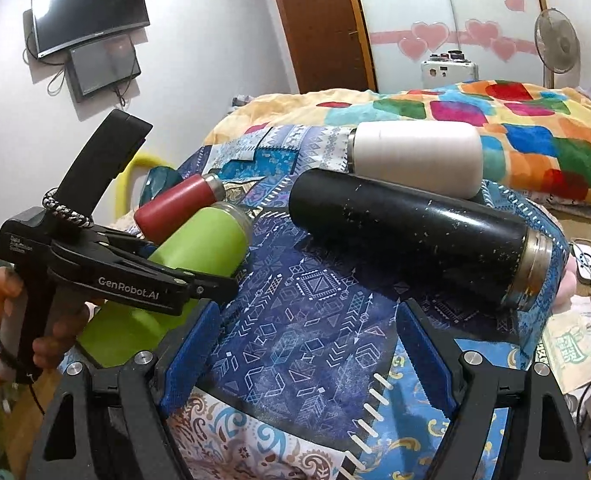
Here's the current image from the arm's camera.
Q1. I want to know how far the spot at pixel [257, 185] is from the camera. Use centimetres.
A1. around 38.9 centimetres

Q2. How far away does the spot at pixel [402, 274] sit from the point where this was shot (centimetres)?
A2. around 19.0 centimetres

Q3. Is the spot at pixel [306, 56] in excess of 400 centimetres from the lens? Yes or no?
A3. no

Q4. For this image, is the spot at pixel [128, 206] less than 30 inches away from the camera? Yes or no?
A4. no

